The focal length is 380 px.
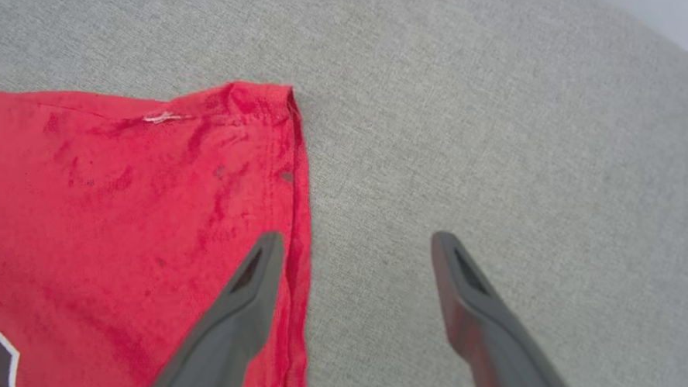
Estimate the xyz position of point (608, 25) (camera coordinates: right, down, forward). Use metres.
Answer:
(0.212, -0.135, 0.305)

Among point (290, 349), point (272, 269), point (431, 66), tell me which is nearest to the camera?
point (272, 269)

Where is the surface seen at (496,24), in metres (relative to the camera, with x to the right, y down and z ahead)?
(0.111, -0.124, 0.284)

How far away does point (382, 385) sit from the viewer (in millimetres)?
219

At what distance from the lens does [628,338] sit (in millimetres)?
243

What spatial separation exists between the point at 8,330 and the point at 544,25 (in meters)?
0.40

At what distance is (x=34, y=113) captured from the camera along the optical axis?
0.741 ft

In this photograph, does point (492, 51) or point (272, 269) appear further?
point (492, 51)

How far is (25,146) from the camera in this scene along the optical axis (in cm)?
22.2

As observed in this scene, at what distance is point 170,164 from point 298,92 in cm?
9.0

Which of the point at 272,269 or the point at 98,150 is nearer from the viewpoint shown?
the point at 272,269

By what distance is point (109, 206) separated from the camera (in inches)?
8.59

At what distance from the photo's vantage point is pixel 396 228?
0.777 feet

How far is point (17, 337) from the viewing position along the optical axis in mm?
197

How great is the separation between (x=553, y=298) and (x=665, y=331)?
9.1 centimetres

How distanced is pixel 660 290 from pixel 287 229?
26.3 cm

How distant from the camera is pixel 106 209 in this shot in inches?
8.57

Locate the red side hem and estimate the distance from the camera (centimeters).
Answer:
[301, 257], 22.3 centimeters
